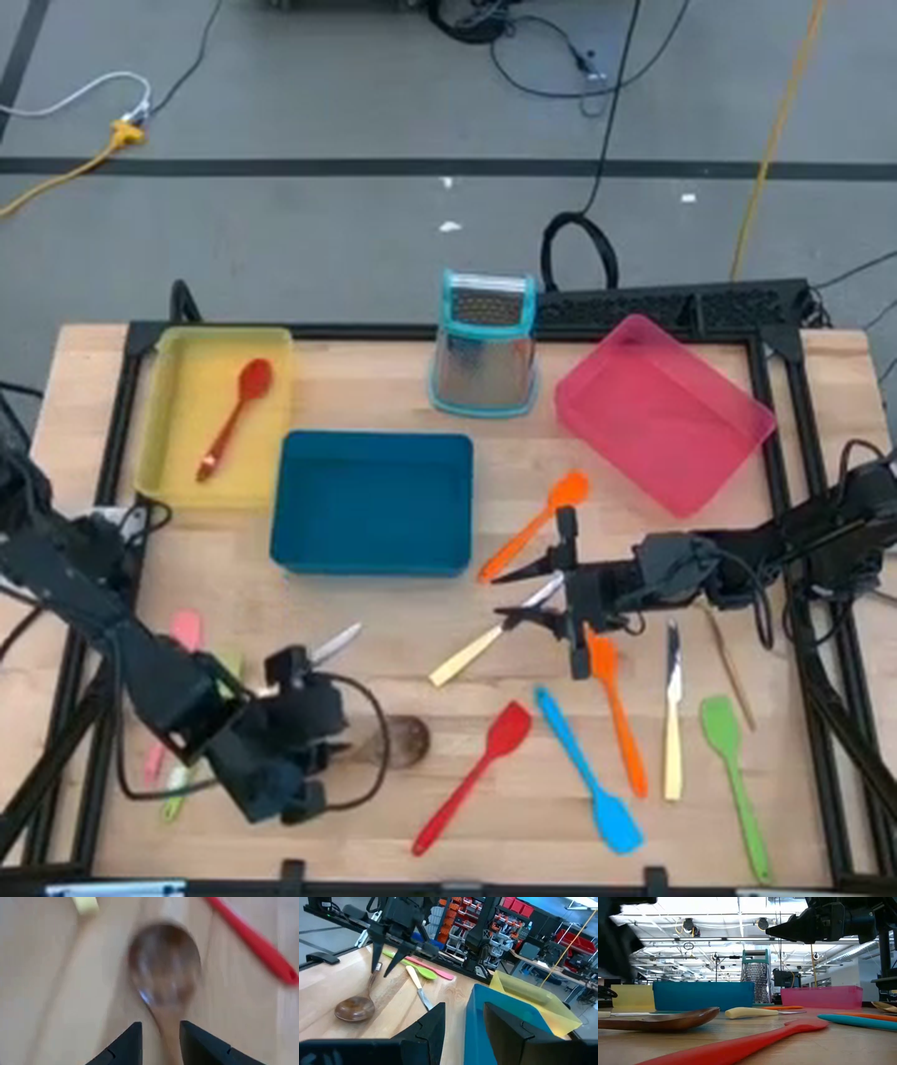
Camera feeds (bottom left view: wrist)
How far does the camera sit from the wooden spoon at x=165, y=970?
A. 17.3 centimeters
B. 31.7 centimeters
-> A
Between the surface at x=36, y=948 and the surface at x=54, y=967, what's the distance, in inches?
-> 0.9 inches
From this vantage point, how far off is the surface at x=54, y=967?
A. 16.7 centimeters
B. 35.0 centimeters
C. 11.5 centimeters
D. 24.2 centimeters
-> A
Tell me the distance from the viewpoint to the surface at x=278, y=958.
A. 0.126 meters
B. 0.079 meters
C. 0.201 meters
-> C
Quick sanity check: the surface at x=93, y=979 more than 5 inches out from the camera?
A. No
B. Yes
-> B
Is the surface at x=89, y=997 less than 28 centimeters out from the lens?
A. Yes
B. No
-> A
